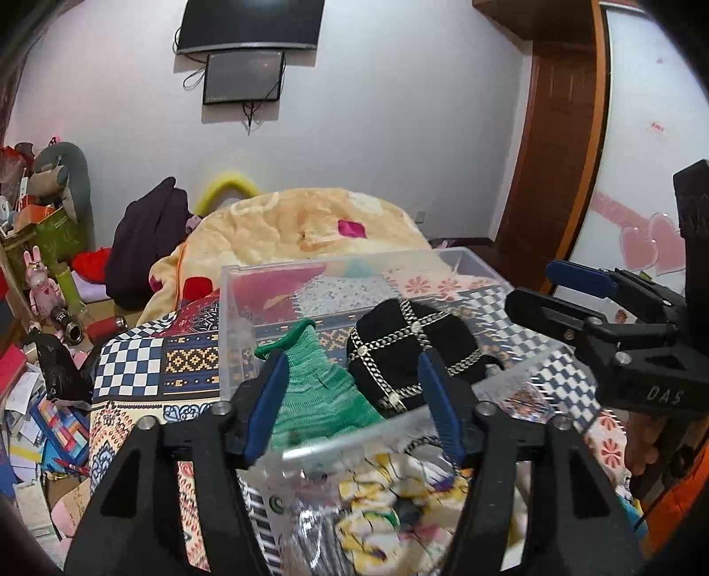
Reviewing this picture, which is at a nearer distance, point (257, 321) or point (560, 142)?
point (257, 321)

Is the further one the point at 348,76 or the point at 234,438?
the point at 348,76

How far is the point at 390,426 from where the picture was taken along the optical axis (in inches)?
4.78

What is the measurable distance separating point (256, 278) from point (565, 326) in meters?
0.220

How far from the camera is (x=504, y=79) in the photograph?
1452 millimetres

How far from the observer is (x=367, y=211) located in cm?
83.2

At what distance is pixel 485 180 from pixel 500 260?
74.9cm

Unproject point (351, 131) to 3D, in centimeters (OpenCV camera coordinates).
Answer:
(-2.4, -89.7, 140.0)

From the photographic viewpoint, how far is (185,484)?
0.410 ft

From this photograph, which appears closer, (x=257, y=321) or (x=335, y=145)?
(x=257, y=321)

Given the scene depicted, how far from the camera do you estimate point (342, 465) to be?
15.2cm

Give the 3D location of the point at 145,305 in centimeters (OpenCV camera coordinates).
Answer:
(-58.4, 5.2, 59.1)

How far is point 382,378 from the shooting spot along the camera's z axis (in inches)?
7.85

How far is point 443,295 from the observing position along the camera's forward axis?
32.8 cm

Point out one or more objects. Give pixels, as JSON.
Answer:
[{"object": "clear plastic bin", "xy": [336, 283]}]

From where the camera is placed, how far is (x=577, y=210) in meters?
0.968

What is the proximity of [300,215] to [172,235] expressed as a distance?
381mm

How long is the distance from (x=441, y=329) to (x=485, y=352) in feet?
0.320
